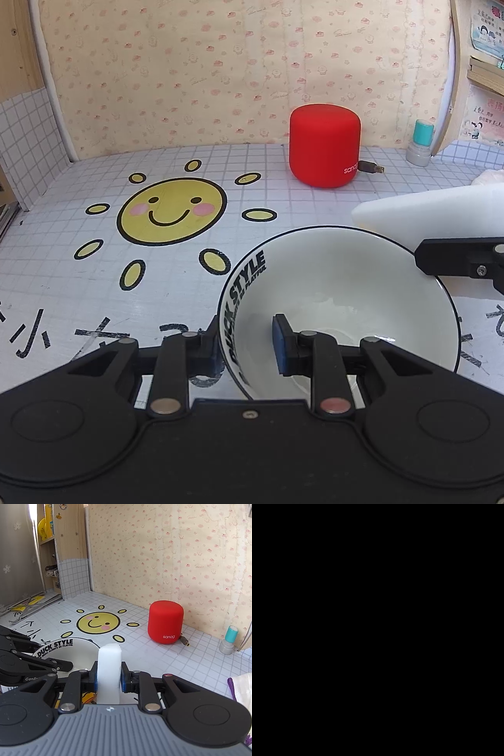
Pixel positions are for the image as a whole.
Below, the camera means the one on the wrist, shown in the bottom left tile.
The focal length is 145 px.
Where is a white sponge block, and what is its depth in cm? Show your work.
Location: (109, 659)
Edge pixels: (97, 673), (120, 674)
Apparent size = √((120 − 97)² + (674 − 673)²) = 23 px
Physical size ≈ 1.7 cm
Distance from the camera = focal length × physical size ÷ apparent size = 145 × 1.7 ÷ 23 = 10.7 cm
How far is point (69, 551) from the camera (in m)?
0.482
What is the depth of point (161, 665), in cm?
25.9
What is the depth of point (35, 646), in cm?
21.2
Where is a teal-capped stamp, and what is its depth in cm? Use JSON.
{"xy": [229, 639], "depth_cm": 24.2}
